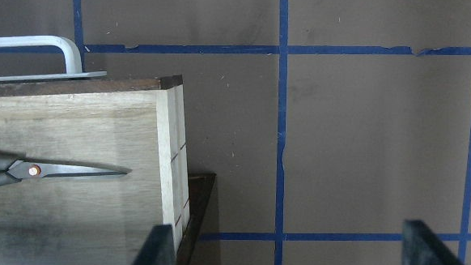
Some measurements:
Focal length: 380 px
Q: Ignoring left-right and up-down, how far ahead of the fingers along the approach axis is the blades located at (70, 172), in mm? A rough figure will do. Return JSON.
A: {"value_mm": 178}
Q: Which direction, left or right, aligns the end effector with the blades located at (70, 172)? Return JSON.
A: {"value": "left"}
